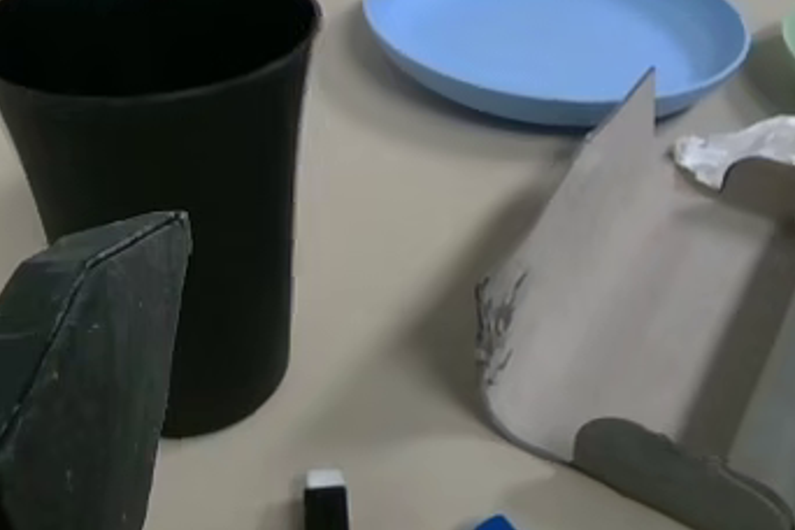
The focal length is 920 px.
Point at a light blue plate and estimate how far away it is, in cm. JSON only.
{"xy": [540, 33], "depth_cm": 46.9}
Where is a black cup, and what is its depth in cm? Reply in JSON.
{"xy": [142, 110], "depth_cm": 19.0}
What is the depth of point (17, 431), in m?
0.061
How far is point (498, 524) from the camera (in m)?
0.226
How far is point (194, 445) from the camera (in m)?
0.258
